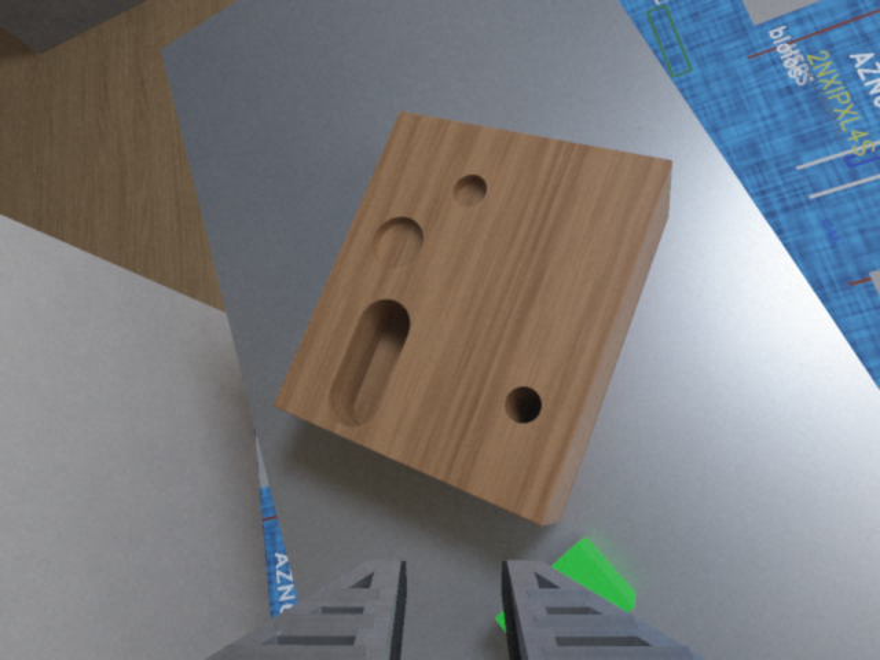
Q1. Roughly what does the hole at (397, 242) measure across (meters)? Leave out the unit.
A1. 0.027

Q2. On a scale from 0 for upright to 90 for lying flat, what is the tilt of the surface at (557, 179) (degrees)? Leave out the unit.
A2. 90

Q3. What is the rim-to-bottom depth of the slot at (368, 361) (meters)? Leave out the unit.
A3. 0.028

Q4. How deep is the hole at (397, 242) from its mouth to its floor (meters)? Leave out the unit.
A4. 0.007

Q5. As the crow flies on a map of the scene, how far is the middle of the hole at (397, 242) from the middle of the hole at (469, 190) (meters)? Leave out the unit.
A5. 0.043

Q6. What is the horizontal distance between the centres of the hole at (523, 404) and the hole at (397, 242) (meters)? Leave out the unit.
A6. 0.101

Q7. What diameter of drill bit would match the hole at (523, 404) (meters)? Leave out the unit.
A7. 0.016

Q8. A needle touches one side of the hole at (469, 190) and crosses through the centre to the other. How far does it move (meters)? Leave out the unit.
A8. 0.017

